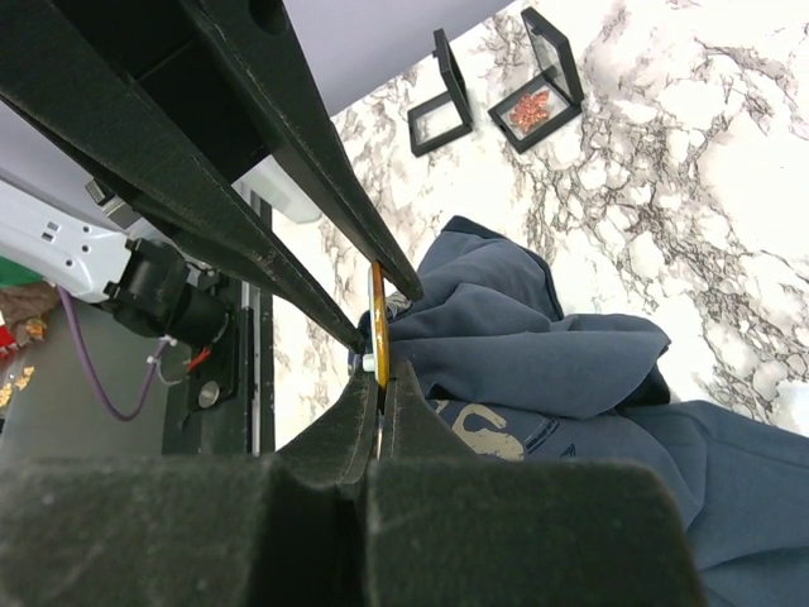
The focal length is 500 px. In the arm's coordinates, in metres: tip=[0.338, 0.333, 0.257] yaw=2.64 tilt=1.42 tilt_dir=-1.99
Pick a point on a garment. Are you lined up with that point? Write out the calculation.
Garment: at (532, 382)
Where the gripper would land if lowered vertically: (387, 371)
Offset right in the picture ≈ 0.025 m
Offset up in the picture ≈ 0.018 m (measured parallel to the ground, though from here the point appears below the landing spot)
Picture right, in the arm's axes = (cos(yaw), sin(yaw)) = (cos(2.64), sin(2.64)) = (-0.877, 0.481)
Picture up, in the arm's axes = (-sin(yaw), cos(yaw)) = (-0.481, -0.877)
Move = offset right · picture right + offset up · picture up = 0.025 · (-0.877, 0.481) + 0.018 · (-0.481, -0.877) = (-0.031, -0.004) m
New position = tip + move = (0.338, 0.333) + (-0.031, -0.004) = (0.307, 0.329) m
Distance to move = √((-0.031)² + (-0.004)²) = 0.031 m
Lined up (within 0.02 m)? 0.031 ≥ 0.02, so no
